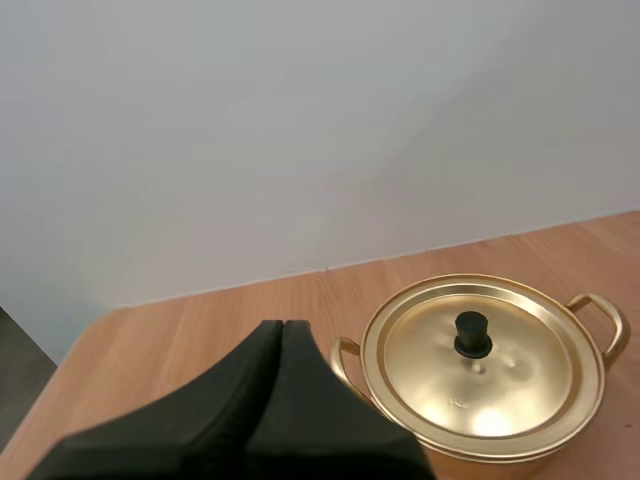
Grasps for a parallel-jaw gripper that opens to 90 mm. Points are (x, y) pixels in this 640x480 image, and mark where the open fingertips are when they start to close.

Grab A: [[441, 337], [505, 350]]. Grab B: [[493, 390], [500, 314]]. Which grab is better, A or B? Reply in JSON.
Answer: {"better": "A", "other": "slips"}

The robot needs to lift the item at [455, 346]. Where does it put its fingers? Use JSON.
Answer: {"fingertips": [[441, 346], [507, 352]]}

